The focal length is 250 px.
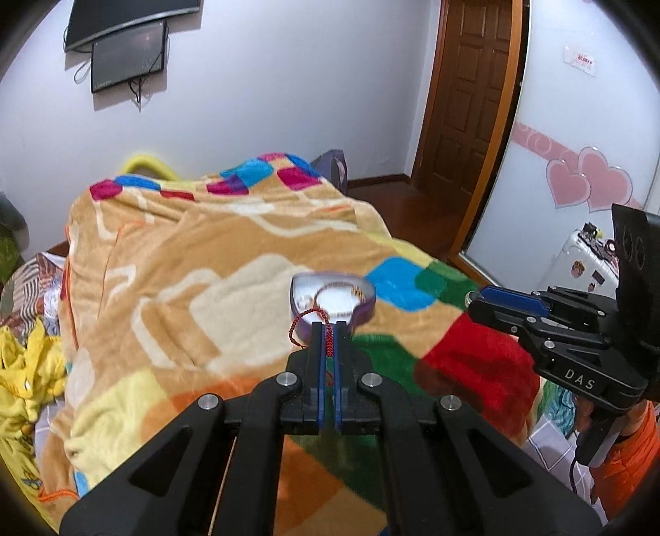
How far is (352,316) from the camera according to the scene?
0.844 ft

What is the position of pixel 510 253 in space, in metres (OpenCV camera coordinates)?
(0.885, -0.059, 1.014)

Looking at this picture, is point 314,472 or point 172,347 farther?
point 172,347

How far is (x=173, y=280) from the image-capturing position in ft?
0.99

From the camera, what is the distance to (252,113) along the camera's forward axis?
3.906 feet

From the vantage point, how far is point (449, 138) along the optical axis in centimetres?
166.5

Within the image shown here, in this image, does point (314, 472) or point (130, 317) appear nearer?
point (314, 472)

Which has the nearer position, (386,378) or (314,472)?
(386,378)

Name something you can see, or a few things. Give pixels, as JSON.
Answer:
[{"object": "red beaded cord", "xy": [329, 342]}]

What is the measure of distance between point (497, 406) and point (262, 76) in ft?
5.17

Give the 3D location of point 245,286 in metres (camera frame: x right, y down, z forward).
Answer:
(-0.112, 0.028, 0.323)

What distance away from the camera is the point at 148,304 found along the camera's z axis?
10.34 inches

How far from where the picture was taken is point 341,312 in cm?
27.8

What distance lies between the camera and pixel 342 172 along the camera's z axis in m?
1.47

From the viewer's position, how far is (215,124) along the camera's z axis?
1113 mm

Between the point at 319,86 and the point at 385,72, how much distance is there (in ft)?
1.88

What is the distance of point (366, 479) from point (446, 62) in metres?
2.30

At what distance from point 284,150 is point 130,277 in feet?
4.40
